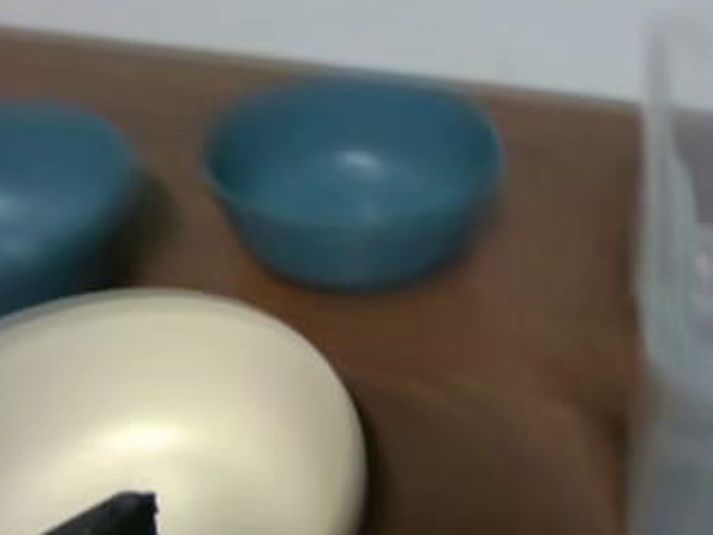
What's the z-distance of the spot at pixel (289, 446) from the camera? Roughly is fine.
30 cm, roughly.
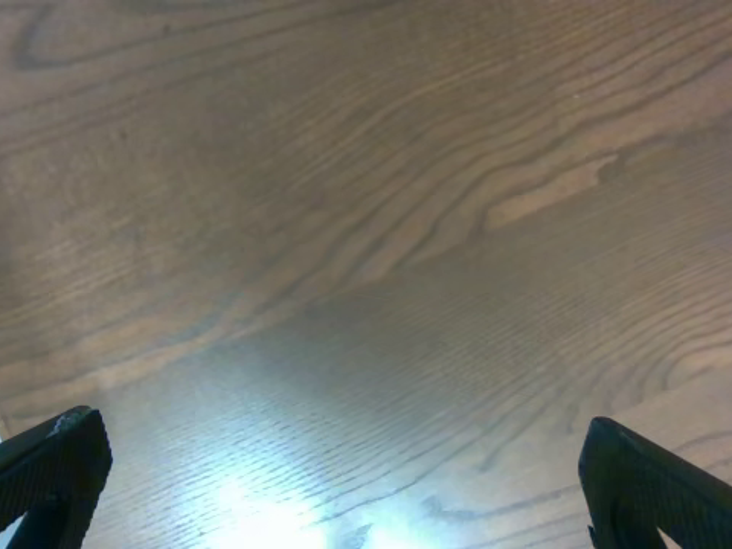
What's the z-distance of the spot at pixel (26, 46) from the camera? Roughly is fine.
35 cm, roughly.
